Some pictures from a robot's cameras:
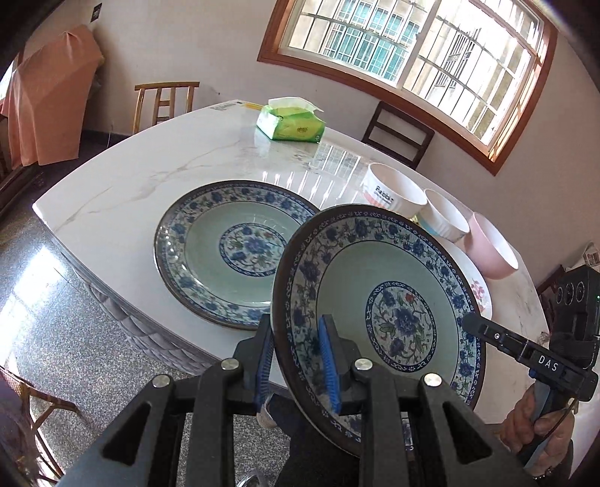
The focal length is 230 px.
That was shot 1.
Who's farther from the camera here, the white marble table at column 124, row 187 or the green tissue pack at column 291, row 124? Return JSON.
{"result": "green tissue pack"}
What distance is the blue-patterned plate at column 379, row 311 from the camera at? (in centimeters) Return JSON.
{"result_cm": 15.6}
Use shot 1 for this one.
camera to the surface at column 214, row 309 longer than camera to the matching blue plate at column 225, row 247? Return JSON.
{"result": false}
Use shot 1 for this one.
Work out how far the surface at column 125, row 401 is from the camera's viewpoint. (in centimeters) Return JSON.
{"result_cm": 54.5}
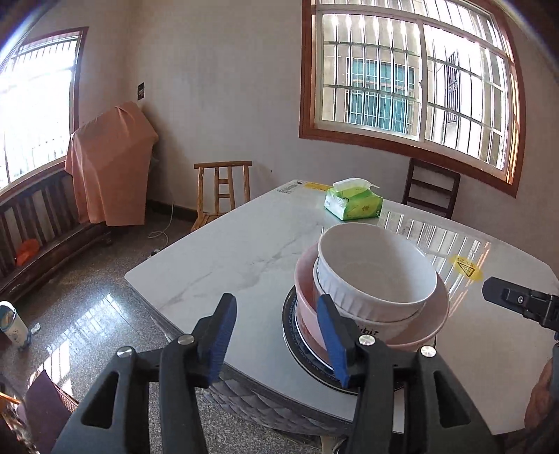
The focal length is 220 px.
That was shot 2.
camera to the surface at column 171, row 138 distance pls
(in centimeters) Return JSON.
{"result_cm": 169.6}
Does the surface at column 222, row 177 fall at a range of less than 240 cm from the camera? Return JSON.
{"result": true}
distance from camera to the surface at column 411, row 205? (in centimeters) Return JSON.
{"result_cm": 108.5}
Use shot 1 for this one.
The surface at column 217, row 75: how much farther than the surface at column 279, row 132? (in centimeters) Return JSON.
{"result_cm": 53.6}
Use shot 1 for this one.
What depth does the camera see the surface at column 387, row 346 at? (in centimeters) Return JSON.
{"result_cm": 14.3}
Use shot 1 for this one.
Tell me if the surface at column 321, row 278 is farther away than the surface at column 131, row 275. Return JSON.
{"result": false}
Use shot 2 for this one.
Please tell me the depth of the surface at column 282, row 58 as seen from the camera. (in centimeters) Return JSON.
{"result_cm": 101.5}
